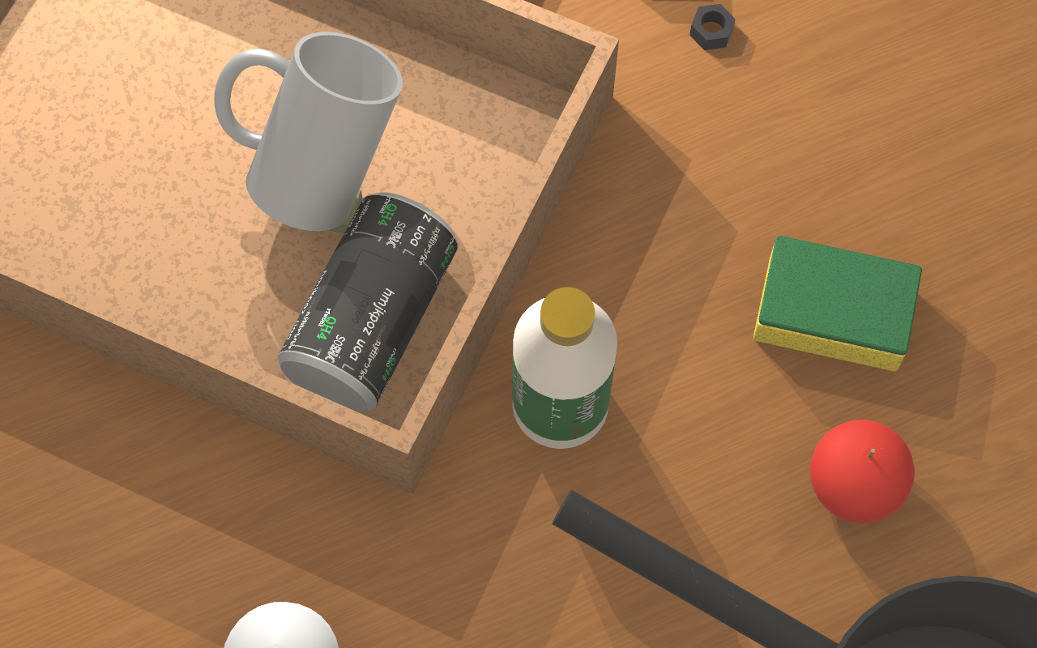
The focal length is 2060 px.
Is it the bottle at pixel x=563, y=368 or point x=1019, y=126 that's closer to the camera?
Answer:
The bottle at pixel x=563, y=368
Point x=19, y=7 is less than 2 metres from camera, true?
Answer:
Yes
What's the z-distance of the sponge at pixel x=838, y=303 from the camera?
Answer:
Approximately 1.26 metres
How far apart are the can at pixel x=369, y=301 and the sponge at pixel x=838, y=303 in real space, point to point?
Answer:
Approximately 0.29 metres
